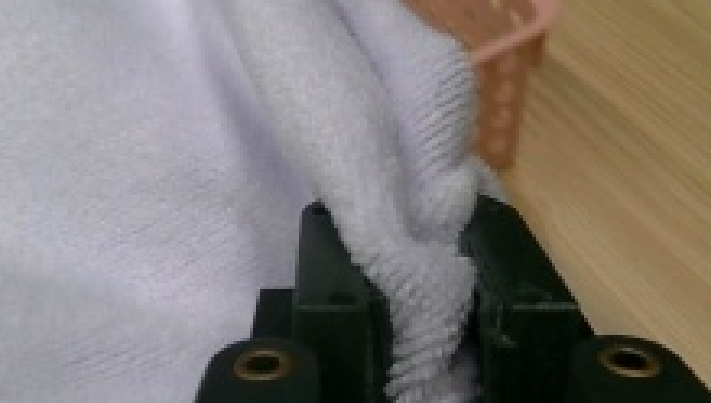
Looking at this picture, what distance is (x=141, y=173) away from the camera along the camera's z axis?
5.97 inches

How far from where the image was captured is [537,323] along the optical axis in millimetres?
77

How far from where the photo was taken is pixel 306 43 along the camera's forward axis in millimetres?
119

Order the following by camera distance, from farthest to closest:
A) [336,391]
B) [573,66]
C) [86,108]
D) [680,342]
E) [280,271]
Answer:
[573,66], [680,342], [86,108], [280,271], [336,391]

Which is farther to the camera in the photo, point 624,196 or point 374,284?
point 624,196

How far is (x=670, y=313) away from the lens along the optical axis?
0.897 ft

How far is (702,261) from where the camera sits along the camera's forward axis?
28.5 centimetres

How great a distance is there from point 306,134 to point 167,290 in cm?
5.0

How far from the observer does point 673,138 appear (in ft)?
1.068

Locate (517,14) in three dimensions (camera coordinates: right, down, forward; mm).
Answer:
(64, -74, 279)

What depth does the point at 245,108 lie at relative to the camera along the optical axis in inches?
5.88

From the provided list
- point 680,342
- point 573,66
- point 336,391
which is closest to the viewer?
point 336,391

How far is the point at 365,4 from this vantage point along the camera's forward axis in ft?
0.528

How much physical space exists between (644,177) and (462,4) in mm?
111

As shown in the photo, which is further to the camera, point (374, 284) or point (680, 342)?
point (680, 342)

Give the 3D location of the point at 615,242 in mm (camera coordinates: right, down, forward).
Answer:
(108, 17, 295)

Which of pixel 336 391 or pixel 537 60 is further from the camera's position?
pixel 537 60

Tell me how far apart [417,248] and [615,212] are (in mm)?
236

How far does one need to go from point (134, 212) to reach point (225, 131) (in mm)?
26

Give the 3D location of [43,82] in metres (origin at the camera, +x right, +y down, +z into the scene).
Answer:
(-0.074, -0.028, 0.165)

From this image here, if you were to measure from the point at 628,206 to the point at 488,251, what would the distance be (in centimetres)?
23.7

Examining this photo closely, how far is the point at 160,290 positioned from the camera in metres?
0.137

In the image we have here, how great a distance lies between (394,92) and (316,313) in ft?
0.202
